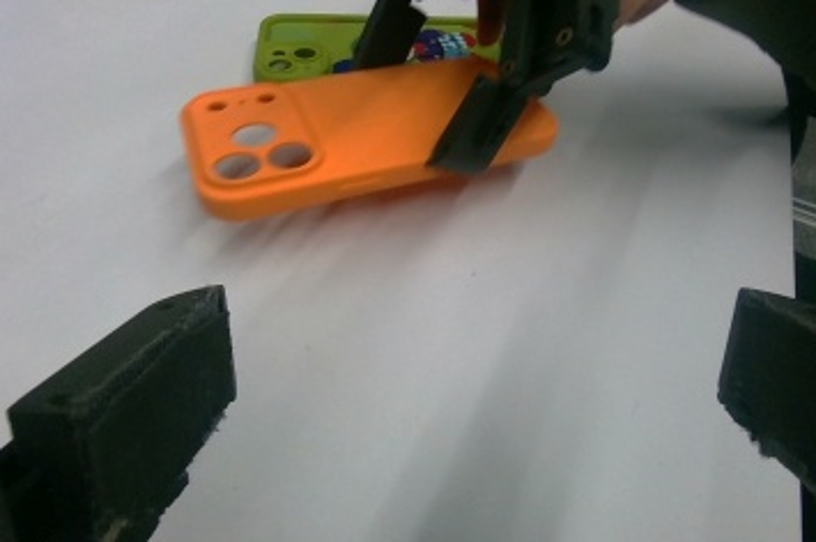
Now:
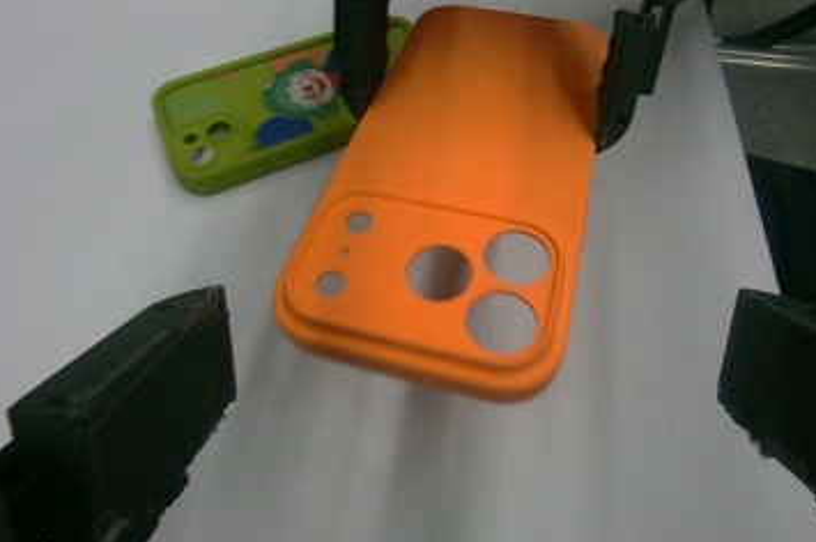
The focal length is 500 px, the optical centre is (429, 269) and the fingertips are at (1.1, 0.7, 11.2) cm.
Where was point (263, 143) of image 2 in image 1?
[336, 72]
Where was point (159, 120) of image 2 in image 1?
[261, 34]
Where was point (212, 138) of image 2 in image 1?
[296, 57]
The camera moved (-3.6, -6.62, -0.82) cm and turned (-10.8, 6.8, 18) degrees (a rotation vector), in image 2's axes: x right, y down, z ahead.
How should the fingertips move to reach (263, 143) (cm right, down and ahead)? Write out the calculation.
Match in image 1: (336, 72)
Lens distortion: small
With the camera's turn undone = (336, 72) rotated by (10.8, -6.8, -18) degrees = (181, -1)
Parallax in y = -1 - 143 = -144 px
Pixels from centre = -1 - 269 = -270 px
Depth = (focal length × move down - pixels from centre × move ahead) / parallax = (500 × (-6.62) - (-270) × (-0.82)) / (-144) = (-3310 - 221.4) / (-144) = -3531.4 / (-144) = 24.5 cm
Right of the camera = (x - centre x) × depth / focal length = (263 - 429) × 24.5 / 500 = -8.1 cm
Down from the camera = (y - centre y) × depth / focal length = (143 - 269) × 24.5 / 500 = -6.2 cm
From the fingertips = (right, down, depth) - fingertips = (-8.1, -6.2, 24.5) - (1.1, 0.7, 11.2) = (-9.2, -6.9, 13.3) cm
Would the fingertips close on that exact spot? no
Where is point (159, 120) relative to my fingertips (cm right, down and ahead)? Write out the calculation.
Match in image 1: (261, 34)
Lens distortion: small
With the camera's turn undone = (261, 34) rotated by (10.8, -6.8, -18) degrees = (76, -23)
Parallax in y = -23 - 120 = -143 px
Pixels from centre = -23 - 269 = -292 px
Depth = (focal length × move down - pixels from centre × move ahead) / parallax = (500 × (-6.62) - (-292) × (-0.82)) / (-143) = (-3310 - 239.44) / (-143) = -3549.44 / (-143) = 24.8 cm
Right of the camera ≈ -13.5 cm
Down from the camera ≈ -7.5 cm
From the fingertips = (right, down, depth) - fingertips = (-13.5, -7.5, 24.8) - (1.1, 0.7, 11.2) = (-14.6, -8.2, 13.6) cm
Would the fingertips close on that exact spot? no
